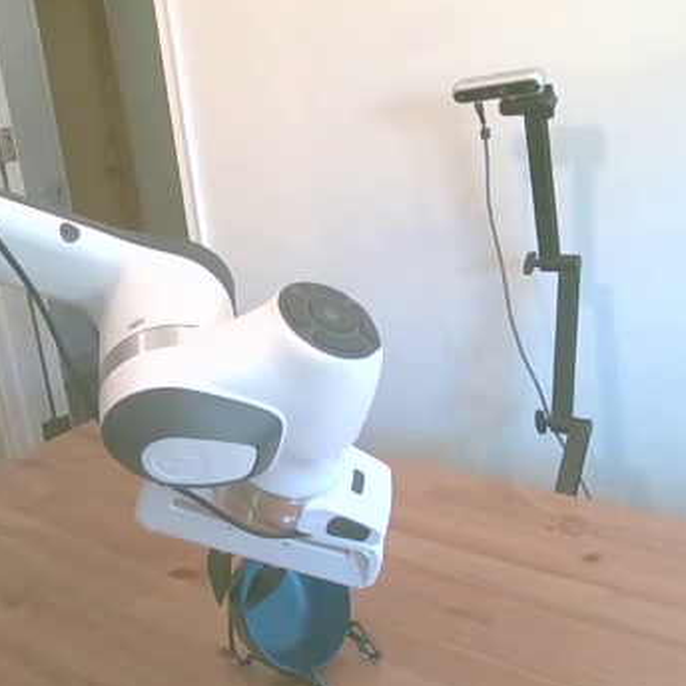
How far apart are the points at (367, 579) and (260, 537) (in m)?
0.090
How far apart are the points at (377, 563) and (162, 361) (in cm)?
24.8
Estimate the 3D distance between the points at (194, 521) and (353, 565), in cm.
12.7
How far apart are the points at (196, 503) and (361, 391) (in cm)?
18.9
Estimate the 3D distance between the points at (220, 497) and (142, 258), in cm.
18.9
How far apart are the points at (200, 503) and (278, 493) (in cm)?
9.3
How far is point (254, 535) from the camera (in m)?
0.603
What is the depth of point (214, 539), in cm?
61.7
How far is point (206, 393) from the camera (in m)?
0.456
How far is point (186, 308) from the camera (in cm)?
50.2
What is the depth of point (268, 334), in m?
0.461
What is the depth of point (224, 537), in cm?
61.3
